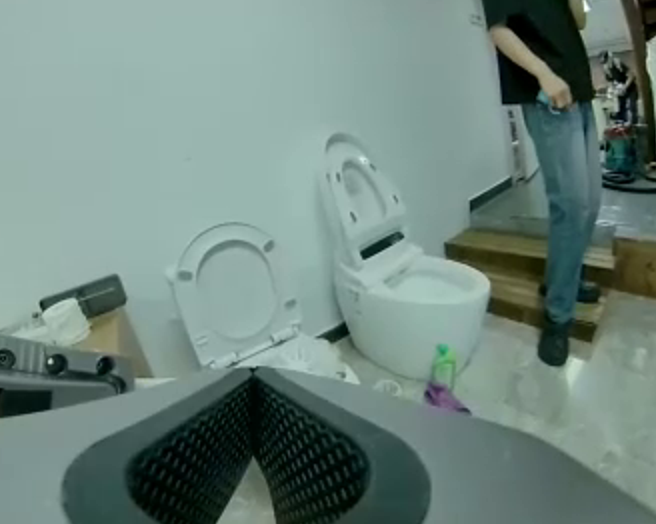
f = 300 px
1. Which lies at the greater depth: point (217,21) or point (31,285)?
Point (217,21) is more distant.
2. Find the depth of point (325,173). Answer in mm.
Approximately 1195 mm.
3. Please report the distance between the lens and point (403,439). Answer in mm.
74 mm or so.
